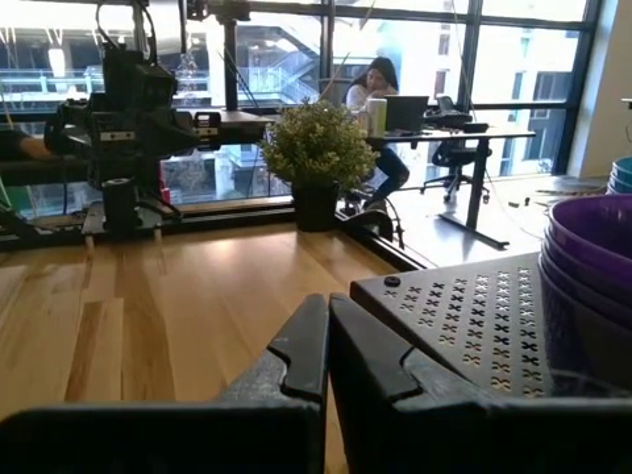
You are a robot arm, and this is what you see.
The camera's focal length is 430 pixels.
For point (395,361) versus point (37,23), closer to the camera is point (395,361).
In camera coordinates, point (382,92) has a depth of 300 cm.
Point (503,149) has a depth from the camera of 488 cm.
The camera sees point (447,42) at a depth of 420 cm.
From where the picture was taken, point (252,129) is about 121 cm away.
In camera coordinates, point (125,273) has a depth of 57 cm.
